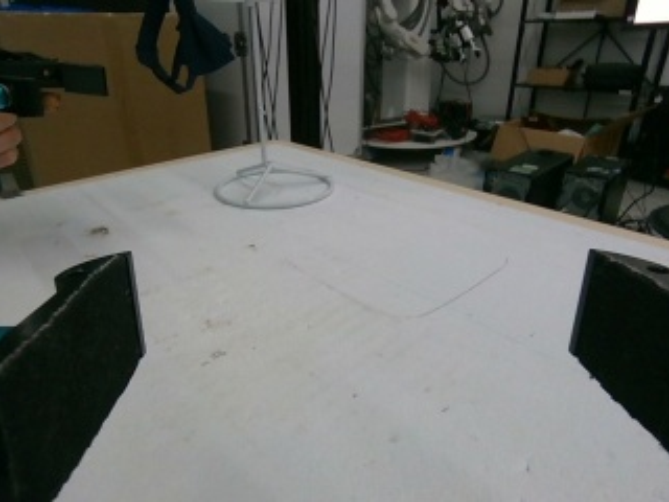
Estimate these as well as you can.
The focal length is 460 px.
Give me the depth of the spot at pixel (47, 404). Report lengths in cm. 5.9 cm
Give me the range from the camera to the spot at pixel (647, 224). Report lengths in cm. 106.4 cm
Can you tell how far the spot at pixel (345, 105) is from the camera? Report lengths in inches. 99.9 in
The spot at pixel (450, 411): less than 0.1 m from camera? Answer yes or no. no
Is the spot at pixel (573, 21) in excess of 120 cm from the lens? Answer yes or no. yes
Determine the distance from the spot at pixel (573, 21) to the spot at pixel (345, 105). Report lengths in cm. 158.5 cm
